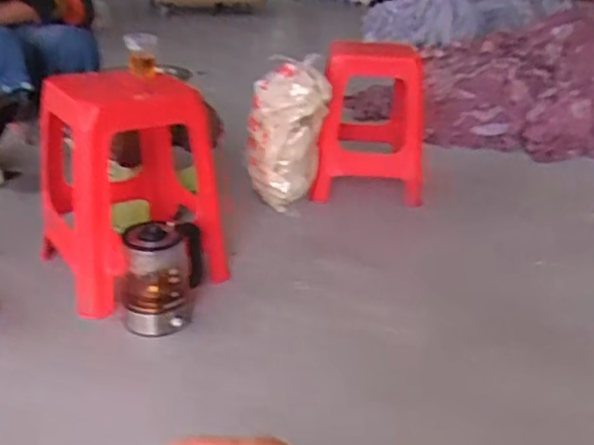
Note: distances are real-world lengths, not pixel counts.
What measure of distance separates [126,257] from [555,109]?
1943mm

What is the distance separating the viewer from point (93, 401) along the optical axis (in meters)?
1.032

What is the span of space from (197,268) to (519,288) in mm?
773

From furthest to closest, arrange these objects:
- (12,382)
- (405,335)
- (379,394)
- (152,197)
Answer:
(152,197) > (405,335) > (379,394) > (12,382)

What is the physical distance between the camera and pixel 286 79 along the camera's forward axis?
159.8 cm

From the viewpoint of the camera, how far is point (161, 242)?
1149 millimetres

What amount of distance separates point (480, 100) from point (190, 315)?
171.5 centimetres

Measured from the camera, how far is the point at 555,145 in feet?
7.799

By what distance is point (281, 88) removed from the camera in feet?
5.285

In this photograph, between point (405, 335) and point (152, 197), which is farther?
point (152, 197)

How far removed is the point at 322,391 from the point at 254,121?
2.679 ft

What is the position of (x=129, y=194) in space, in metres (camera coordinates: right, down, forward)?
(-0.425, -0.071, 1.566)

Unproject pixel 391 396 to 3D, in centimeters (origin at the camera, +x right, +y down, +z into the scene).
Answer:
(17.6, 32.5, 114.8)

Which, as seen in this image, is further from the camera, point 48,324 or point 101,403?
point 48,324

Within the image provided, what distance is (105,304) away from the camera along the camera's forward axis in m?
1.231

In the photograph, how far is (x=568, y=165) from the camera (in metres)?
2.287

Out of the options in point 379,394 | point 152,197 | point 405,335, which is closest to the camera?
point 379,394

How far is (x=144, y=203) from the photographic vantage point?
1.568 m

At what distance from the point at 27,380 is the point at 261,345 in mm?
425

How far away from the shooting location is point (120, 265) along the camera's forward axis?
1175mm

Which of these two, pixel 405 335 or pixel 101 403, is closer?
pixel 101 403

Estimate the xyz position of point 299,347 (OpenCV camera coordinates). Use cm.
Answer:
(0.5, 25.3, 124.7)

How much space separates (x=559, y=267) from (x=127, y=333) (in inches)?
42.23
